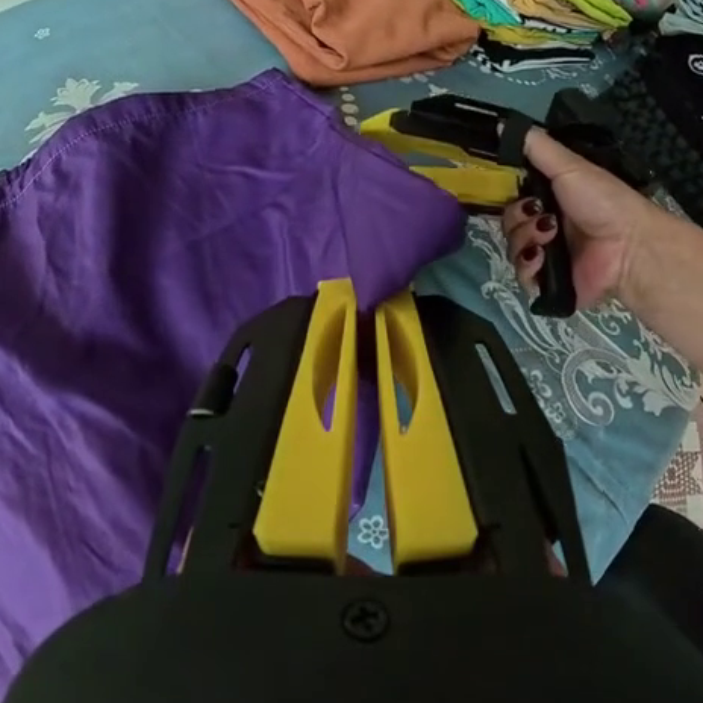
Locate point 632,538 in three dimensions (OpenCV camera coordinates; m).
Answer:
(0.263, 0.186, 0.332)

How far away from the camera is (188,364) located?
1.005 feet

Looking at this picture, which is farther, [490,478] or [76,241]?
[76,241]

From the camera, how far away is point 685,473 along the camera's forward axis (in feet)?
3.442

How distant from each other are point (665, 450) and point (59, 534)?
20.30 inches

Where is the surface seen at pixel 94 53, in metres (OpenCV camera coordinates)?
(-0.347, -0.378, 0.410)

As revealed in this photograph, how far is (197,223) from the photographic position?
337 millimetres

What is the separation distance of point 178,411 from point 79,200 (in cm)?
20.6

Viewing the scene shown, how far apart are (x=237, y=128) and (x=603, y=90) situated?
2.274 feet

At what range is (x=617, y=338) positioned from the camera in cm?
39.0

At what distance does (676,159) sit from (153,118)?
0.739m

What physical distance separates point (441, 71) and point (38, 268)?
1.855 ft

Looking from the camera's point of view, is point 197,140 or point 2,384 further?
point 197,140

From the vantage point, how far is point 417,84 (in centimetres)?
49.7

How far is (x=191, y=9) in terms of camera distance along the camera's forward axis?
18.67 inches

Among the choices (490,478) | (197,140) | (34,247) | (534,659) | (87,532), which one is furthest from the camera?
(197,140)

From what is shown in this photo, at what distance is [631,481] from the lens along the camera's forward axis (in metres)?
0.337

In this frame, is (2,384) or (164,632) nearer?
(164,632)

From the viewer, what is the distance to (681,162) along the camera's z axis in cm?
50.4

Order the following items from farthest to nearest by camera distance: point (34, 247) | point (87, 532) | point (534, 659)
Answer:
point (34, 247) > point (87, 532) > point (534, 659)

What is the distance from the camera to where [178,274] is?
1.043ft

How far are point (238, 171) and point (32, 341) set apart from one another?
0.232m

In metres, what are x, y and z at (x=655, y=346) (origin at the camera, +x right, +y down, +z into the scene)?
(0.332, 0.003, 0.394)
